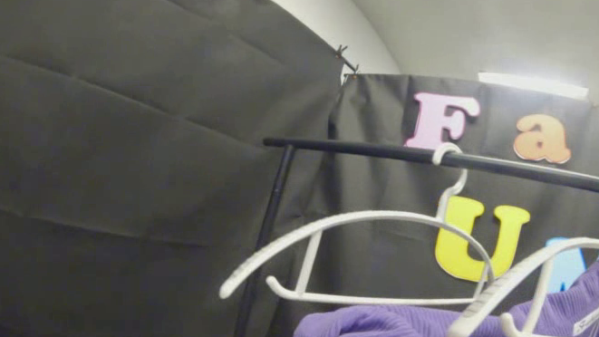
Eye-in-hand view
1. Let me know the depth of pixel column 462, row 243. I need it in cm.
79
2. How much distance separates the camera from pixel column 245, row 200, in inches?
37
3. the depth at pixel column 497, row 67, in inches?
90
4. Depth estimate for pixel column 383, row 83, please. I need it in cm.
129
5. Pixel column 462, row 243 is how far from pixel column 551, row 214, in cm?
35
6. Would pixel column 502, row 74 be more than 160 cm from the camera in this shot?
yes
